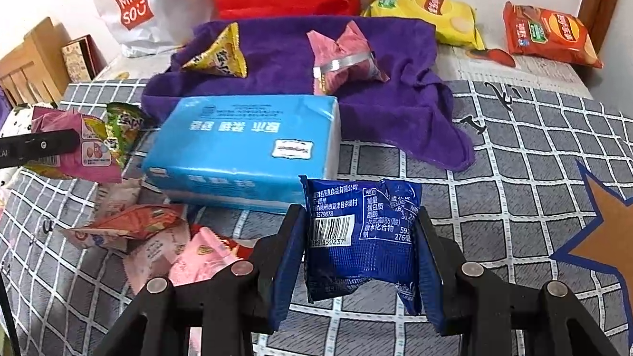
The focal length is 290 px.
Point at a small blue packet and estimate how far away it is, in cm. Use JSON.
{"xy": [360, 234], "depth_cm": 9.6}
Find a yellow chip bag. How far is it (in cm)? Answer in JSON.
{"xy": [453, 20], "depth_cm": 40.4}
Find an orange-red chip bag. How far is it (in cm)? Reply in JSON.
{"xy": [551, 34], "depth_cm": 39.4}
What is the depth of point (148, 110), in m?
0.28
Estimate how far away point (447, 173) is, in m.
0.25
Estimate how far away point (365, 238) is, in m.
0.10
